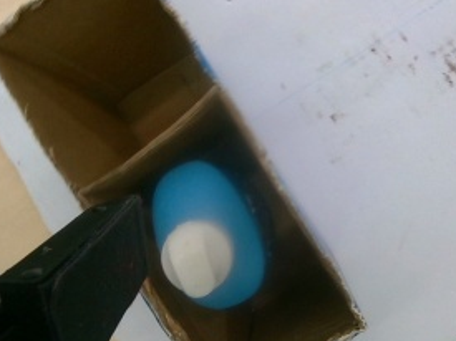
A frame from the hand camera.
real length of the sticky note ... can't see any sticky note
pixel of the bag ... not visible
